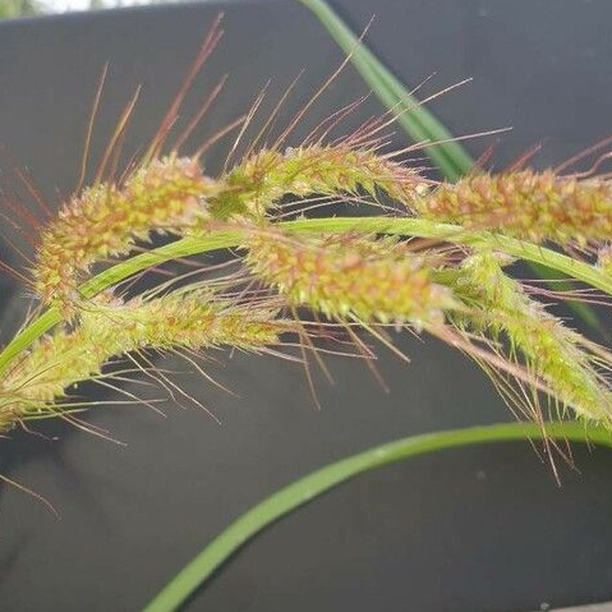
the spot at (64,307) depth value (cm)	18.2
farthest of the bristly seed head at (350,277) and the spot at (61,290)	spot at (61,290)
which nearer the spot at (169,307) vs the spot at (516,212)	spot at (516,212)
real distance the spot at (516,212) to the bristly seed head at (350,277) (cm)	2.9
